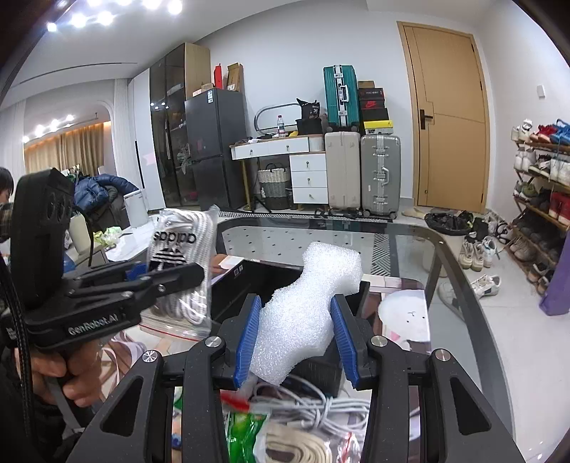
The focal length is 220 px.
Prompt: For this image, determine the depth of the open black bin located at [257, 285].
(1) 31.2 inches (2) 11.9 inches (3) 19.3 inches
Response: (2) 11.9 inches

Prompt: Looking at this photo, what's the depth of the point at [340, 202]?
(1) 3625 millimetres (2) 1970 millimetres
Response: (2) 1970 millimetres

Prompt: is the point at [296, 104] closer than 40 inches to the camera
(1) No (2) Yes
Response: (1) No

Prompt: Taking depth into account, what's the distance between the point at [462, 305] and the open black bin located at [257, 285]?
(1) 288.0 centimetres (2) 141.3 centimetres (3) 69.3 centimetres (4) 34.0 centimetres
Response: (4) 34.0 centimetres

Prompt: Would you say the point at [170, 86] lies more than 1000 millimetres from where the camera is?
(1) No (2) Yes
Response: (2) Yes

